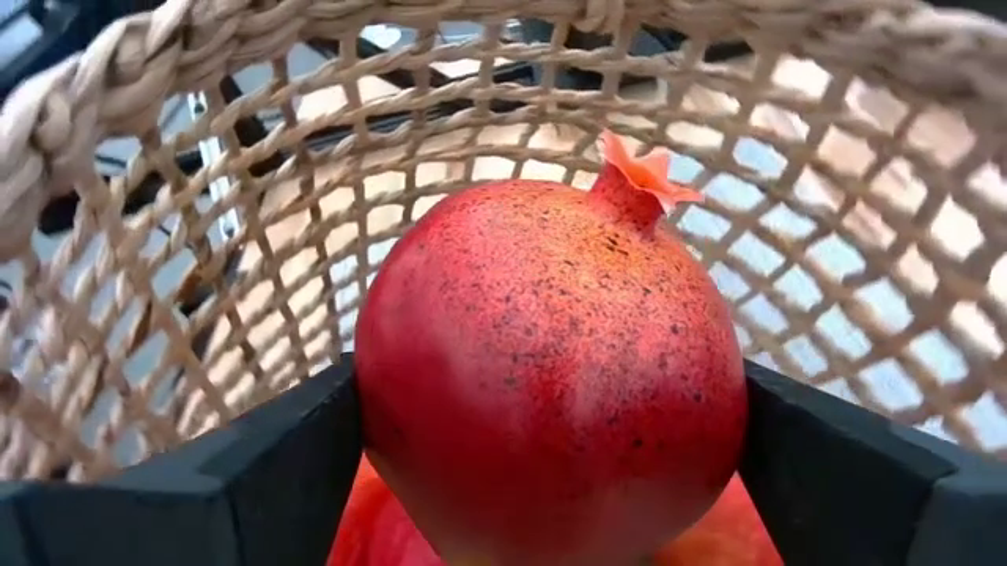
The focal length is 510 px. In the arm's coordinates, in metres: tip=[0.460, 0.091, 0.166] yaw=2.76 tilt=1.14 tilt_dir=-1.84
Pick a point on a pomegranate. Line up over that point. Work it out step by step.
Pomegranate: at (551, 378)
Going straight down, the gripper lands at: (551, 371)
Gap right in the picture ≈ 0.004 m
Gap up in the picture ≈ -0.020 m
Picture right, in the arm's axes = (cos(yaw), sin(yaw)) = (cos(2.76), sin(2.76)) = (-0.928, 0.372)
Picture up, in the arm's axes = (-sin(yaw), cos(yaw)) = (-0.372, -0.928)
Move = gap right × picture right + gap up × picture up = 0.004 × (-0.928, 0.372) + (-0.020) × (-0.372, -0.928) = (0.004, 0.020) m
New position = tip + move = (0.460, 0.091) + (0.004, 0.020) = (0.464, 0.111) m
Distance to move = √(0.004² + 0.020²) = 0.02040 m
Lined up before the move (within 0.02 m)? 0.02040 ≥ 0.02, so no
